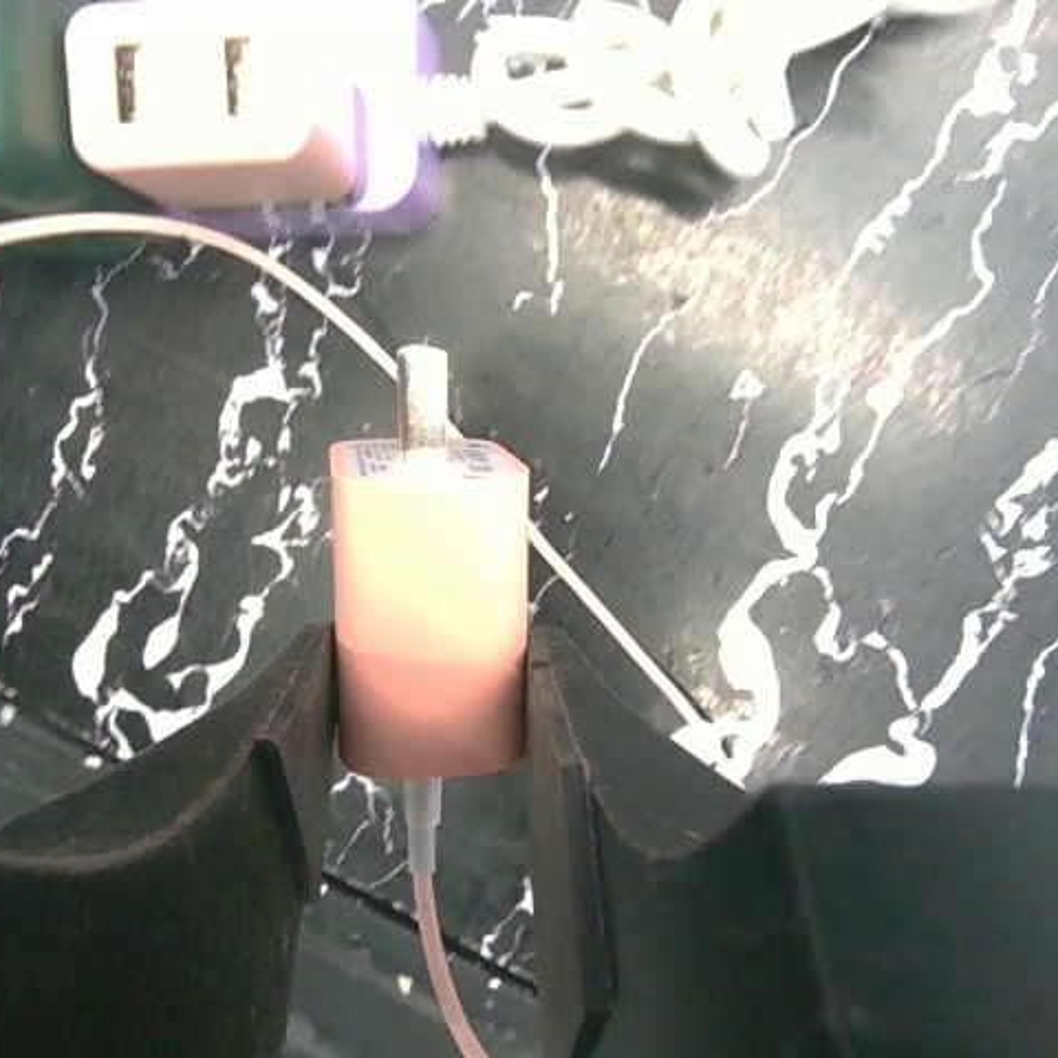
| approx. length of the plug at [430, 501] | 6.0 centimeters. |
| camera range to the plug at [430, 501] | 12.5 centimeters. |
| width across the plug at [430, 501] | 2.6 centimeters. |
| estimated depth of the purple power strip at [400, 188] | 19.5 centimeters. |
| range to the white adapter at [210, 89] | 15.1 centimeters. |
